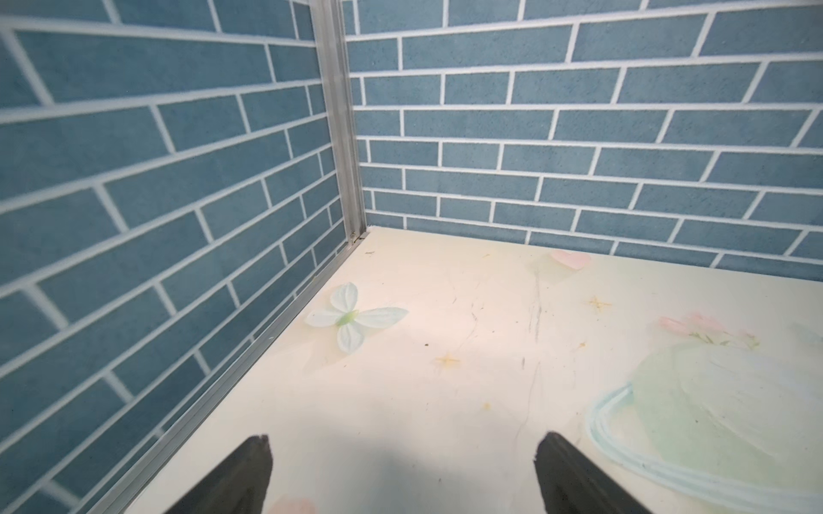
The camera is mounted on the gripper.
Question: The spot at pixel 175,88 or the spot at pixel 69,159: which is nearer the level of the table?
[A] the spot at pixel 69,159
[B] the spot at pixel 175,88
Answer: [A] the spot at pixel 69,159

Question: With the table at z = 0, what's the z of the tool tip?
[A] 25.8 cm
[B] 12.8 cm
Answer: [B] 12.8 cm

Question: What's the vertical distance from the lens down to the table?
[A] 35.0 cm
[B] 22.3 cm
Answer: [B] 22.3 cm

